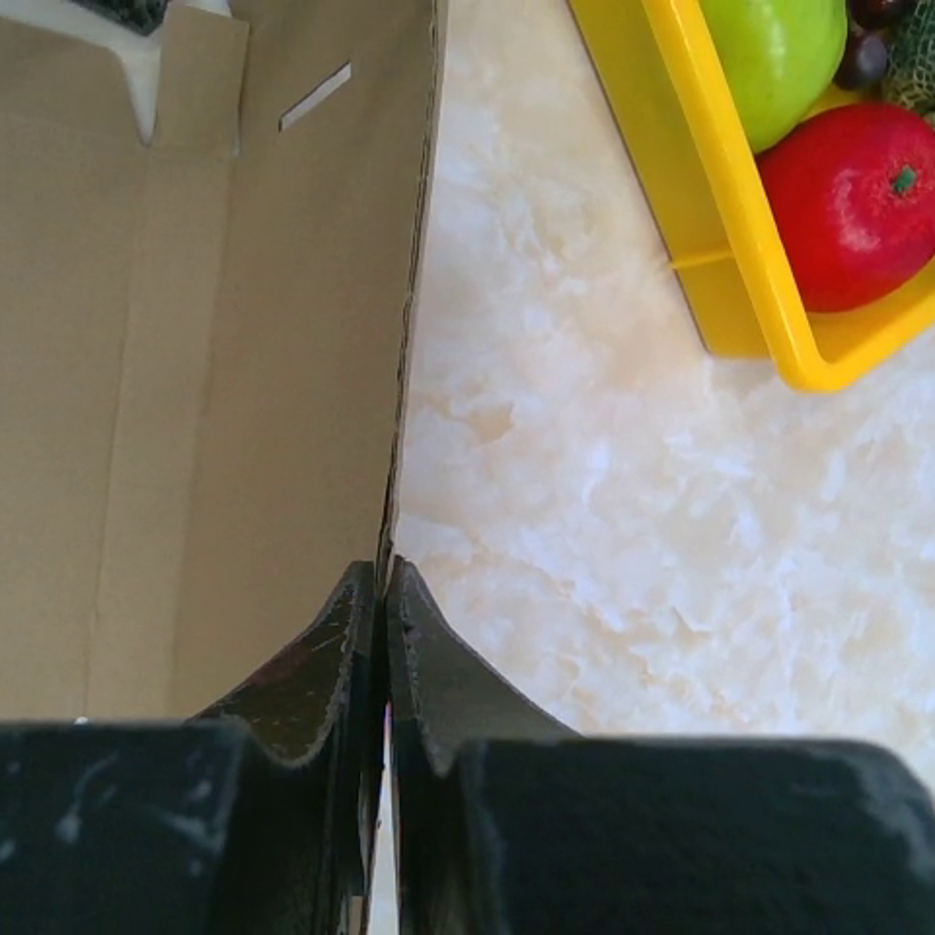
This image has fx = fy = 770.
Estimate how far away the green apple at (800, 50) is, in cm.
26.1
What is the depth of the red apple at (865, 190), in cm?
28.3
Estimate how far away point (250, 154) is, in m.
0.243
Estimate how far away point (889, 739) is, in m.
0.403
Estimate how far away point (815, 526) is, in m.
0.368
